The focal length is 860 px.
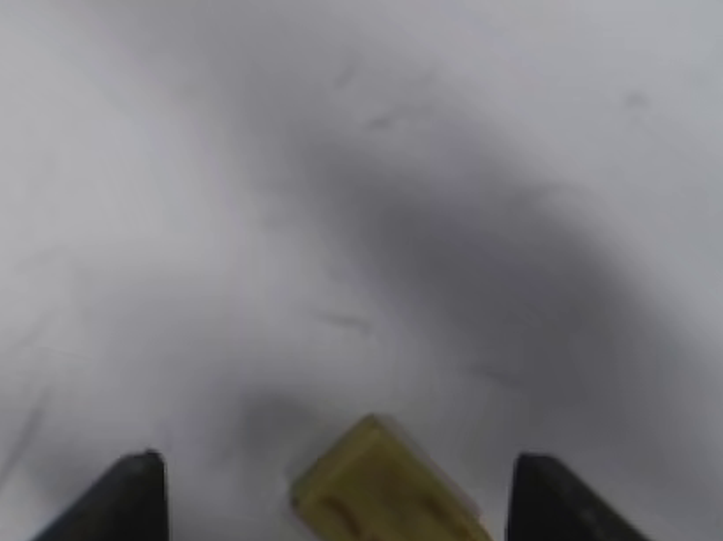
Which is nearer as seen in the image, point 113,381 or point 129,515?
point 129,515

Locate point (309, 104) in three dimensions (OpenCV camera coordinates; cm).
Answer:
(-1.0, -3.1, 16.3)

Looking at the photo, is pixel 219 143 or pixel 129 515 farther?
pixel 219 143

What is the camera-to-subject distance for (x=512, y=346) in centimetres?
17.1

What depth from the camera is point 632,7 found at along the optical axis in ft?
0.559

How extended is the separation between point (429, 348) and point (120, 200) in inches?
2.56

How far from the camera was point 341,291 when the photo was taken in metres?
0.166

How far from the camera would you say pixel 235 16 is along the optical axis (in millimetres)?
161

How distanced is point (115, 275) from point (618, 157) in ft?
0.324

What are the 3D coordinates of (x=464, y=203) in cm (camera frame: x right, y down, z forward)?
(2.0, -1.3, 16.8)

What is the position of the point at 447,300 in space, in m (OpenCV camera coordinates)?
(0.016, 0.006, 0.168)

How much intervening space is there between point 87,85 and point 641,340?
4.59 inches

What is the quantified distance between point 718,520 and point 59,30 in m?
0.159

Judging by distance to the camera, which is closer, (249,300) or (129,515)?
(129,515)

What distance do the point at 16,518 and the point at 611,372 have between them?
11.8 centimetres

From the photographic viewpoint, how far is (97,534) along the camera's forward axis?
9.2 cm

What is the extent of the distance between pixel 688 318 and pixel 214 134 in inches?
3.90

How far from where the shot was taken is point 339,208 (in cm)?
16.5

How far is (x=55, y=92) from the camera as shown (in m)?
0.157

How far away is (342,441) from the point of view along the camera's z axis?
0.166 metres

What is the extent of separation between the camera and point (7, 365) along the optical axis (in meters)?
0.158
